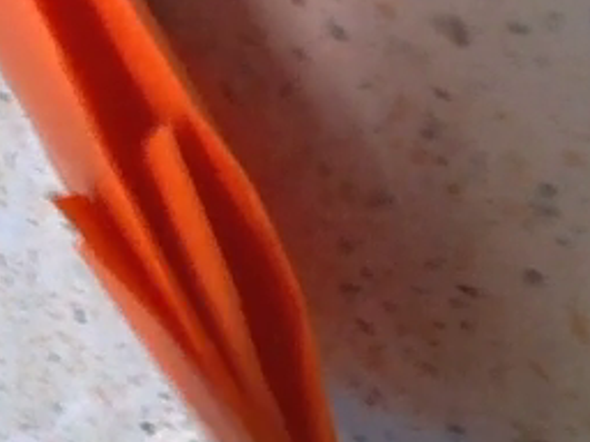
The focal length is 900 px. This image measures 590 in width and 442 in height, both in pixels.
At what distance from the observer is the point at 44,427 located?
224 mm

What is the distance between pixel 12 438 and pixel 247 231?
0.187 meters

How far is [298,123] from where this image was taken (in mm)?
109

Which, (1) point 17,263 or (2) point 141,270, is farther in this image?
(1) point 17,263

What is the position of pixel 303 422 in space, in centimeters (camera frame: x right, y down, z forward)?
(0.1, 2.0, 8.9)

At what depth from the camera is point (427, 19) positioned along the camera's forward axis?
89 millimetres

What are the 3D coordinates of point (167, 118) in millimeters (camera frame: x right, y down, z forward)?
(-13, -10, 90)

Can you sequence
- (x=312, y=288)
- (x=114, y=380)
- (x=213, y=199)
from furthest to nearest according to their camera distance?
1. (x=114, y=380)
2. (x=312, y=288)
3. (x=213, y=199)

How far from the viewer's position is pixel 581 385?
0.089 meters

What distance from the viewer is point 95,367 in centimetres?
18.5

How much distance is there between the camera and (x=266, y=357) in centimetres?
8.9

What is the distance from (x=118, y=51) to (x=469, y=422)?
57 millimetres

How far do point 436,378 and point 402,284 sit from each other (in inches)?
0.48

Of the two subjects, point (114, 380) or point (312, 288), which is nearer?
point (312, 288)

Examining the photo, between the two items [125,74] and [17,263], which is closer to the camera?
[125,74]

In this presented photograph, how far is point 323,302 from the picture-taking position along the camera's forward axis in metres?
0.118

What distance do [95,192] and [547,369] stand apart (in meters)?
0.052

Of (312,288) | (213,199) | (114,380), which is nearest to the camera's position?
(213,199)

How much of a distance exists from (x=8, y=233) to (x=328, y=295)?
104 mm

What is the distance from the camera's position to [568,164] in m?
0.082

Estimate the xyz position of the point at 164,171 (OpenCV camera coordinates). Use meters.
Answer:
(-0.012, -0.005, 0.087)

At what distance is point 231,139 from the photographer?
12.1 cm
